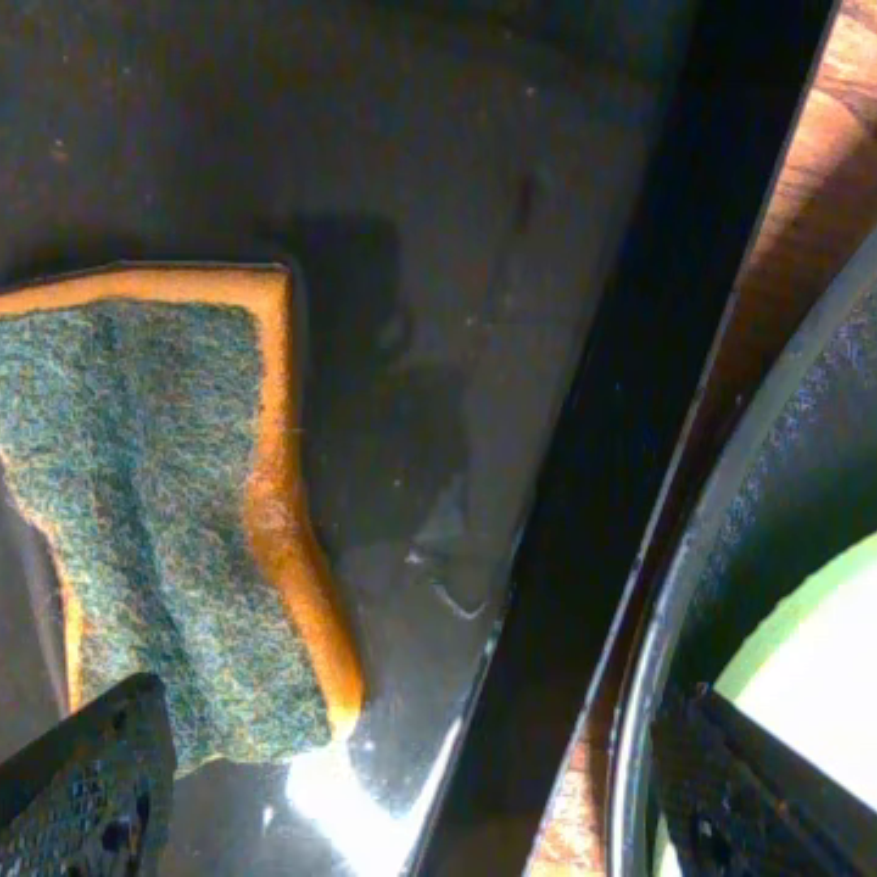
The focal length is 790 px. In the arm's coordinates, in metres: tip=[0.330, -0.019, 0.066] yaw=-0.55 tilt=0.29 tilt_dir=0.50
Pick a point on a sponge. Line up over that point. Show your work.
Sponge: pixel (157, 527)
Going straight down, the gripper lands at: (359, 534)
Gap right in the image ~ -0.036 m
Gap up in the image ~ 0.012 m
Image right, in the arm's axes = (cos(yaw), sin(yaw)) = (cos(-0.55), sin(-0.55)) = (0.853, -0.523)
Image up, in the arm's axes = (-sin(yaw), cos(yaw)) = (0.523, 0.853)
Move = gap right * image right + gap up * image up = -0.036 * (0.853, -0.523) + 0.012 * (0.523, 0.853) = (-0.024, 0.029) m
New position = tip + move = (0.330, -0.019) + (-0.024, 0.029) = (0.306, 0.010) m
Length of the move = sqrt((-0.024)**2 + 0.029**2) = 0.038 m
Lined up before the move (within 0.02 m)? 0.038 >= 0.02, so no
